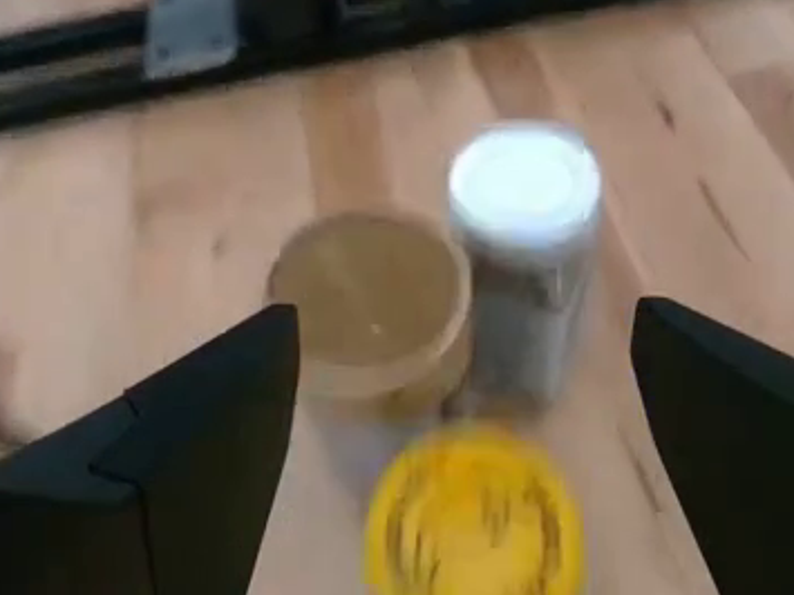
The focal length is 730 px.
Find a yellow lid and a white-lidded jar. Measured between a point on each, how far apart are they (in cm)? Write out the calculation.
Yellow lid: pixel (473, 526), depth ≈ 15.4 cm
White-lidded jar: pixel (526, 184), depth ≈ 21.3 cm
Difference across the image ≈ 7.8 cm
Depth difference = 21.3 − 15.4 = 5.9 cm
Distance = √(difference across the image² + depth difference²) = √(7.8² + 5.9²) = 9.8 cm
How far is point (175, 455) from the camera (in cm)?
6.3
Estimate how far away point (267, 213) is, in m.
0.36
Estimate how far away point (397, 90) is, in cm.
40.5
